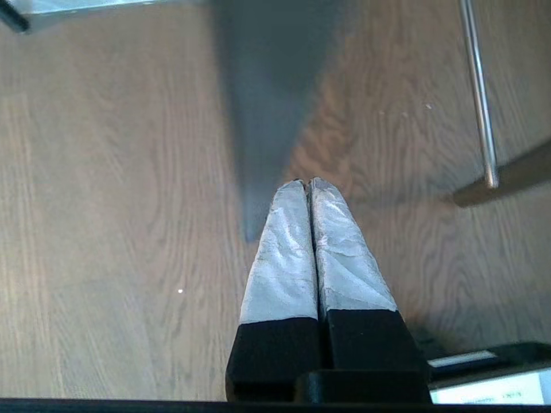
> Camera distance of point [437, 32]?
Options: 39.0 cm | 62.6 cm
62.6 cm
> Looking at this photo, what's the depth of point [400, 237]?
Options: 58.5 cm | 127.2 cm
58.5 cm
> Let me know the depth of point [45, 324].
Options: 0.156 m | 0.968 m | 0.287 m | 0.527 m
0.527 m
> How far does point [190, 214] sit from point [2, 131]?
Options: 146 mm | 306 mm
306 mm
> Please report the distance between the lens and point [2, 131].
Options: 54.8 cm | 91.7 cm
54.8 cm
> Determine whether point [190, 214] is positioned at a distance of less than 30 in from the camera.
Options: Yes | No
Yes
